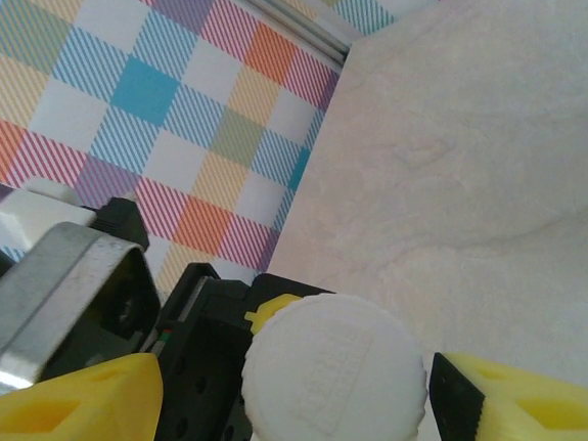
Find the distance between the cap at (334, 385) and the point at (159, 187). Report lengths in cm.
65.7 cm
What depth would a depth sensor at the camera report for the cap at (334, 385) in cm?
8.4 cm
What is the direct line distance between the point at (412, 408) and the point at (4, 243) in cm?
65.8 cm
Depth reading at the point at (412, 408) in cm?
8.1 cm
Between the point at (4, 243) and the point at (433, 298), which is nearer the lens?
the point at (433, 298)
